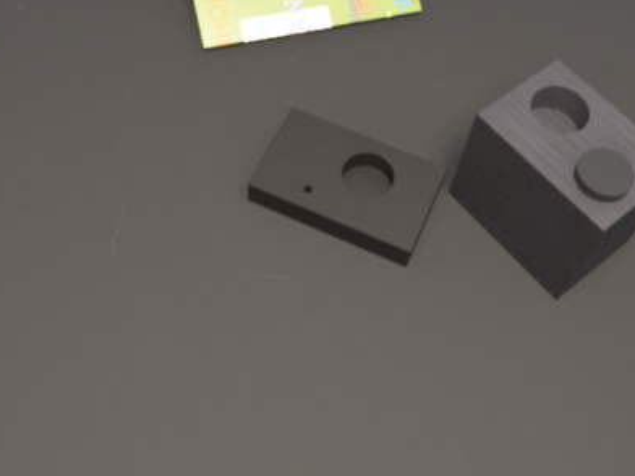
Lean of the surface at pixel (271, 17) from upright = 66 degrees
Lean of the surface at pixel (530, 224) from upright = 0 degrees
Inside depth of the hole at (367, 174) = 14 mm
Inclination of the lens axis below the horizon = 62 degrees
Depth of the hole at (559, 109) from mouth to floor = 19 mm
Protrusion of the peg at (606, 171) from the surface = 6 mm
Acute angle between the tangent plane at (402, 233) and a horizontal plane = 0 degrees
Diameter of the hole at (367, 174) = 30 mm
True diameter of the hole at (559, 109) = 31 mm
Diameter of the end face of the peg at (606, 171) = 28 mm
